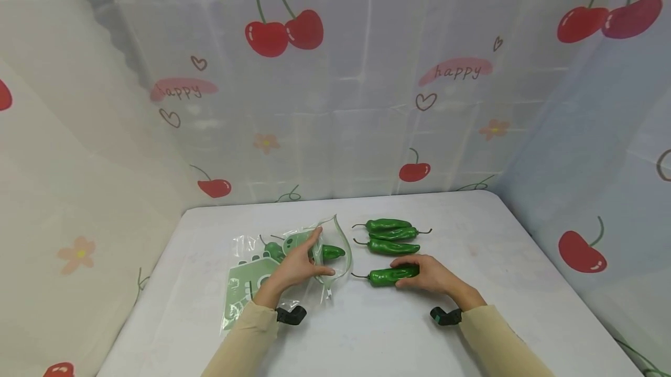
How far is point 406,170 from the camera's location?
75.7 cm

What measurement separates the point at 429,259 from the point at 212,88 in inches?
24.68

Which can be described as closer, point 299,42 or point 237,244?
point 299,42

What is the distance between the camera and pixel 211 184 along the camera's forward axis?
29.59 inches

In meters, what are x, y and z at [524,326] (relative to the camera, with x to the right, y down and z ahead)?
(0.371, 0.297, 0.484)

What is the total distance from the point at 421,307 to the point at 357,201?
0.381 m

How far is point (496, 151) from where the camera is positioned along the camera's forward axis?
72.1 cm

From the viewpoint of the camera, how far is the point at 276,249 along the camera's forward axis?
2.089 feet

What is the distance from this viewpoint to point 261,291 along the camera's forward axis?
1.552ft

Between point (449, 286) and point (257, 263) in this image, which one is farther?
point (257, 263)

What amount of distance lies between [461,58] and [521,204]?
487mm

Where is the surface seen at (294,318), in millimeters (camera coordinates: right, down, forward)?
(-74, 274, 473)

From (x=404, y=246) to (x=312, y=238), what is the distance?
0.773 feet

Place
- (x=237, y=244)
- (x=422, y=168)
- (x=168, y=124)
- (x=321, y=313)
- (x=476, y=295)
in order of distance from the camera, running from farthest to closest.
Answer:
(x=422, y=168)
(x=237, y=244)
(x=168, y=124)
(x=321, y=313)
(x=476, y=295)

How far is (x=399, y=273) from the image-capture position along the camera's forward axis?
0.579 meters

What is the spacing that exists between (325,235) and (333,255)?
0.092 metres

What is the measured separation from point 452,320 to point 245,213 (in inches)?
24.72

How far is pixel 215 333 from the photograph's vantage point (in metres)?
0.517

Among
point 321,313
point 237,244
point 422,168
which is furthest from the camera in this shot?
point 422,168

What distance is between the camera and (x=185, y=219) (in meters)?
0.775

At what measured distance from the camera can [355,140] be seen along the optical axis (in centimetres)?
66.9

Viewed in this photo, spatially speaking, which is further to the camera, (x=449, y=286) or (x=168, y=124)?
(x=168, y=124)

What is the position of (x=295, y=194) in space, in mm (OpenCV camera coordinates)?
(-123, 22, 811)
